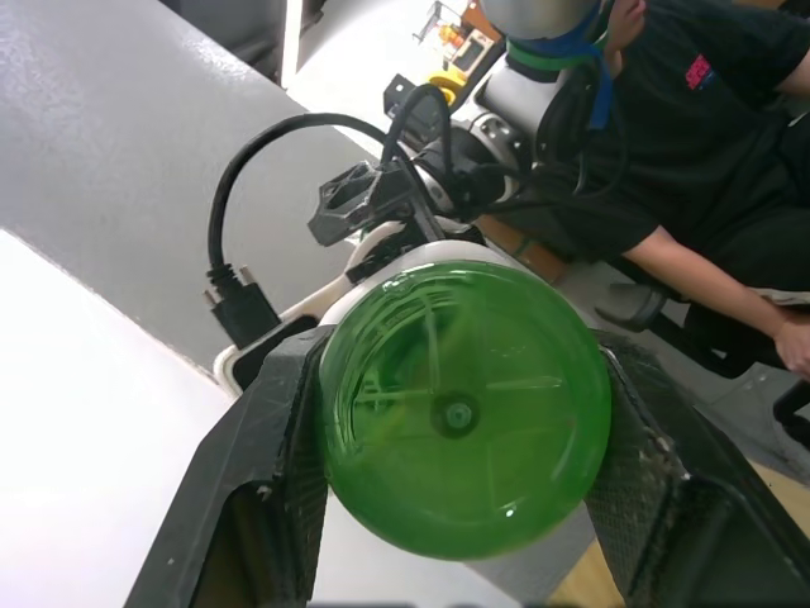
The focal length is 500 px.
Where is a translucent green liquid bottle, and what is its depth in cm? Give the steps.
Location: (465, 421)
Opposite edges: (464, 262), (464, 559)
Size in the image = 559 − 262 = 297 px
Real size ≈ 4.3 cm
Distance from the camera = focal length × real size ÷ size in the image = 500 × 4.3 ÷ 297 = 7.2 cm
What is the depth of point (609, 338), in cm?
7.9
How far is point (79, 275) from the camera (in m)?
0.699
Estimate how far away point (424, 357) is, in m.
0.076
